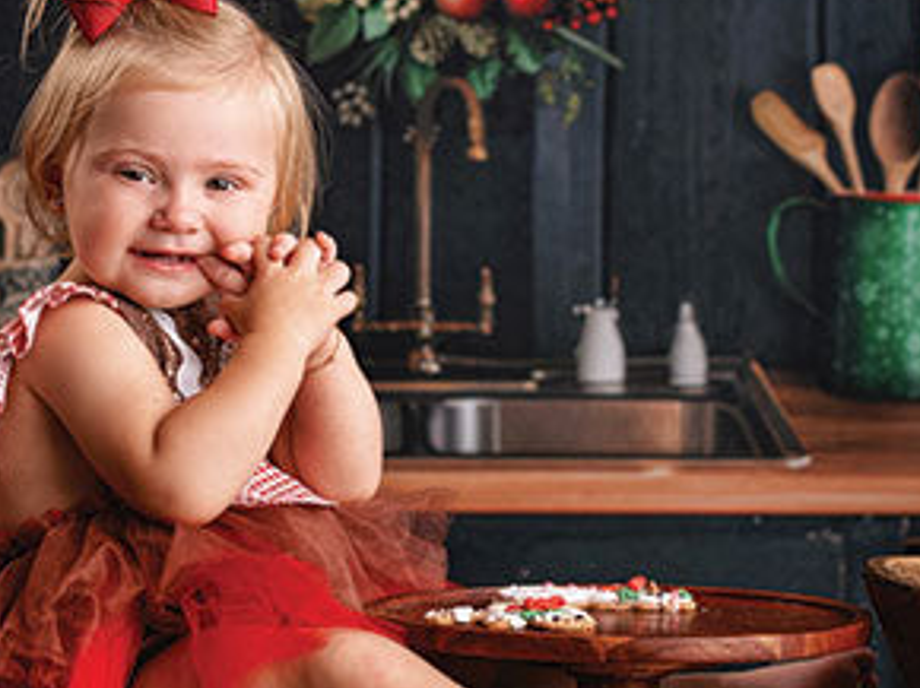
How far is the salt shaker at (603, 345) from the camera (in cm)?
382.2
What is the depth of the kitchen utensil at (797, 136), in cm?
387.7
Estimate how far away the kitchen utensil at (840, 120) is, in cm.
386.9
